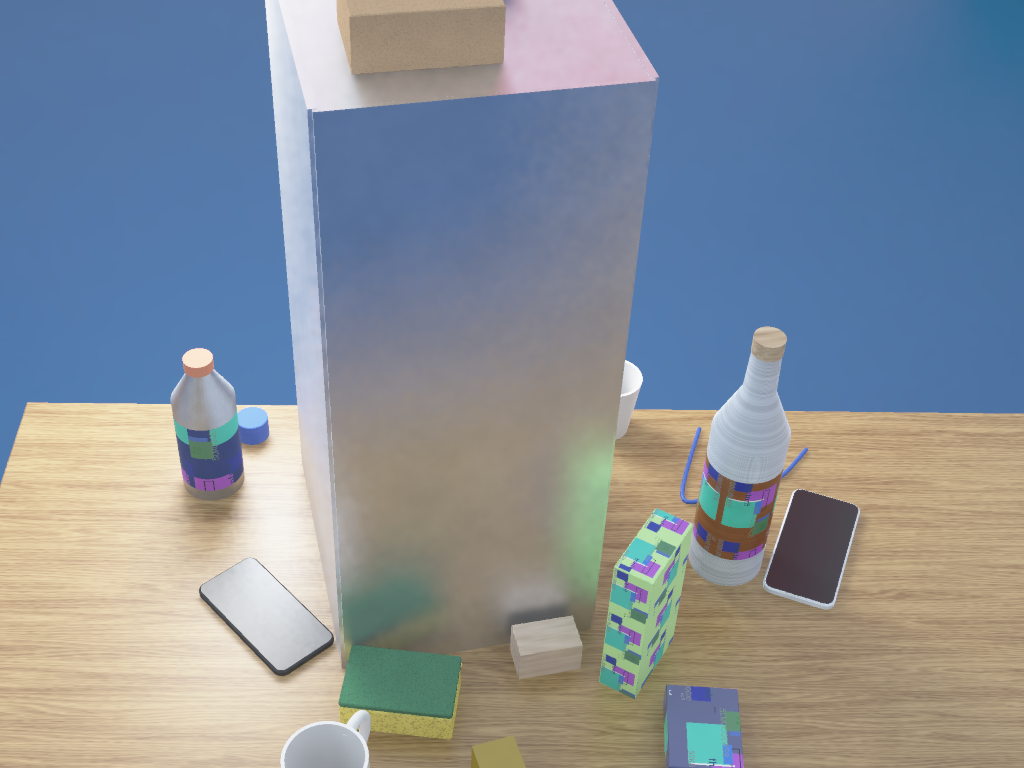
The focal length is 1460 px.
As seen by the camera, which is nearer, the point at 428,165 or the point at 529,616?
the point at 428,165

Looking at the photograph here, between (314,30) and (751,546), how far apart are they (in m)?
0.690

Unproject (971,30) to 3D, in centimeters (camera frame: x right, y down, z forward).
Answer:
(120.2, -92.5, 381.1)

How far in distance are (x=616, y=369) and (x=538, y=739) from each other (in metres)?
0.370

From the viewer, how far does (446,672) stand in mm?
1349

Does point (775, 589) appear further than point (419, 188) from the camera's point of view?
Yes

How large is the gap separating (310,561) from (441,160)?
594mm

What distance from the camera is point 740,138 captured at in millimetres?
3372

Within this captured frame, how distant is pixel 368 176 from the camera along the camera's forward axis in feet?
3.373

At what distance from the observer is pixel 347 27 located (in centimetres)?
101.1

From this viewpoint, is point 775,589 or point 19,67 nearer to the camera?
point 775,589

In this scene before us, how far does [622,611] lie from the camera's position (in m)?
1.314

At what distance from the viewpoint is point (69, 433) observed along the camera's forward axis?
5.312 feet

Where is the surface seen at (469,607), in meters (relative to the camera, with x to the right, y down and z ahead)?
(-0.040, 0.211, 1.375)

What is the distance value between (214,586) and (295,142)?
530 millimetres

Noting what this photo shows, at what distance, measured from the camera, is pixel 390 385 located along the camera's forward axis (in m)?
1.164

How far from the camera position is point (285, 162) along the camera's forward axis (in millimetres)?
1248

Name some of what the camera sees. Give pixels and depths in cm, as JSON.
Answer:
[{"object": "bottle", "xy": [742, 471], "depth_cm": 138.3}, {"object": "box", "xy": [421, 34], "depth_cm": 101.2}]
